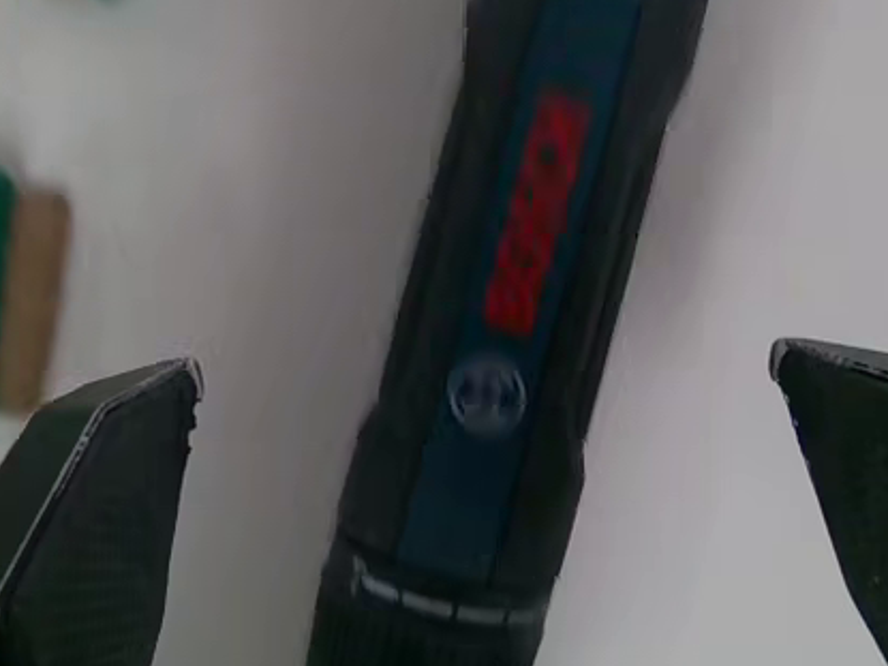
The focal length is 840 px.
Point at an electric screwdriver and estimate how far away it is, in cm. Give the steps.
Pixel: (461, 495)
Edge pixels: (415, 256), (618, 309)
Size in the image = √((618 - 415)² + (309 - 256)²) = 210 px
Real size ≈ 3.0 cm
Depth = focal length × real size / size in the image = 840 × 3.0 / 210 = 12.0 cm
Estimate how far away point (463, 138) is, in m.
0.122
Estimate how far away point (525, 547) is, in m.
0.118
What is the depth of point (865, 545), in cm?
8.5
